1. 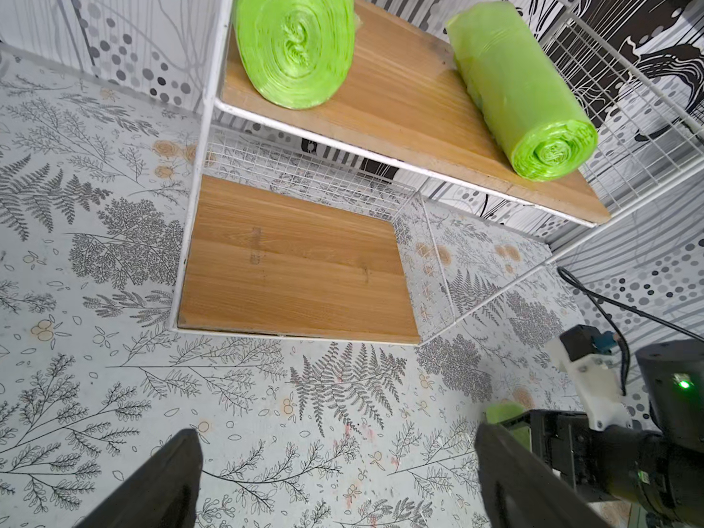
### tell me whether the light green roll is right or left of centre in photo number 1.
Right

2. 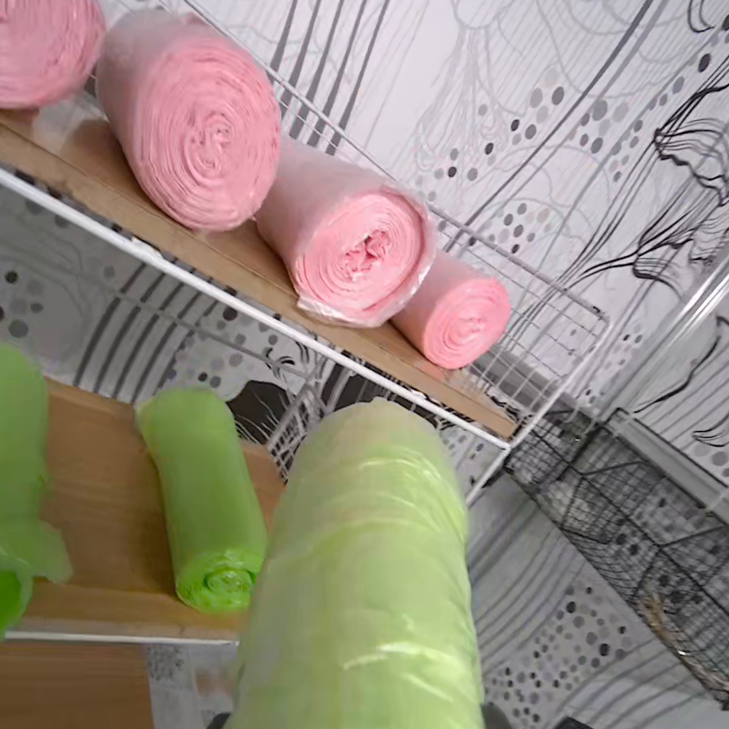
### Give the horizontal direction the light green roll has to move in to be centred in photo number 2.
Right

